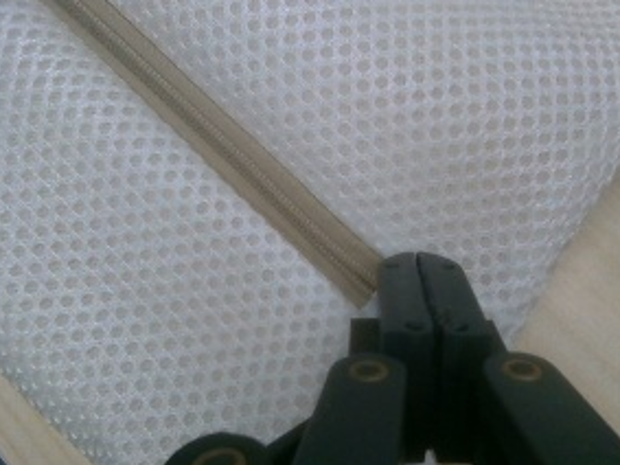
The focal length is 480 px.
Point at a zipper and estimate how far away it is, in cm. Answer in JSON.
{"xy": [226, 141], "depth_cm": 10.7}
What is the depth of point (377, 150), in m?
0.102
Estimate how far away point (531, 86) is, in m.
0.101
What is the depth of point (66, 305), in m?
0.099
